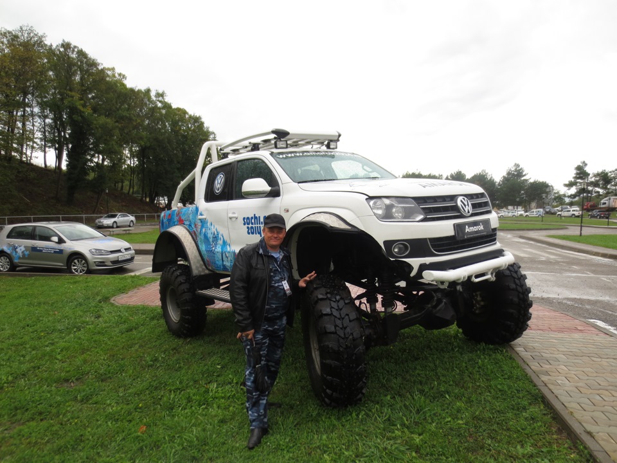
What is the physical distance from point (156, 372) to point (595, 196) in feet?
313

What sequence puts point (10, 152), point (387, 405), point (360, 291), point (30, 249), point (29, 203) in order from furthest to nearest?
point (29, 203) > point (10, 152) > point (30, 249) > point (360, 291) > point (387, 405)

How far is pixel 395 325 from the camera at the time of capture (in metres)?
3.32

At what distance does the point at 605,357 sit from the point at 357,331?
2861 millimetres

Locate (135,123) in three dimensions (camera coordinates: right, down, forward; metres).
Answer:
(-17.16, -10.77, 40.03)

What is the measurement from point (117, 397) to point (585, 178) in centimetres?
8519

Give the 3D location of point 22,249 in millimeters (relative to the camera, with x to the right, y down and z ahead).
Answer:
(-7929, 507, 11148)

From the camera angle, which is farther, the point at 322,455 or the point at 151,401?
the point at 151,401

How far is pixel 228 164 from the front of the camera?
4.88 meters

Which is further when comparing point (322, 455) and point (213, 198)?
point (213, 198)

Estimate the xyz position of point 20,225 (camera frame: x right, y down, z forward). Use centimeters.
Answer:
(-809, -17, 1132)

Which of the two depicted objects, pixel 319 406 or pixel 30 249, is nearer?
pixel 319 406

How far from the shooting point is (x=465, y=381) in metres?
3.58

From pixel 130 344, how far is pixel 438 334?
380 centimetres

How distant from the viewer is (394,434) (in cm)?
287

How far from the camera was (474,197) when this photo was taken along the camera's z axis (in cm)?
369

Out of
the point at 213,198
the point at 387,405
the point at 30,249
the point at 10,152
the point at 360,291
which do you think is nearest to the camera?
the point at 387,405

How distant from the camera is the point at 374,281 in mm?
3602

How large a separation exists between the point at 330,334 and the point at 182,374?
1890mm

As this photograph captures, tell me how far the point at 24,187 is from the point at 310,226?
42.4 metres

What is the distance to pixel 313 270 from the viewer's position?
12.8 feet

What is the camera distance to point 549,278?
9.05 meters

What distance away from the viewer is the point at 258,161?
4375 millimetres
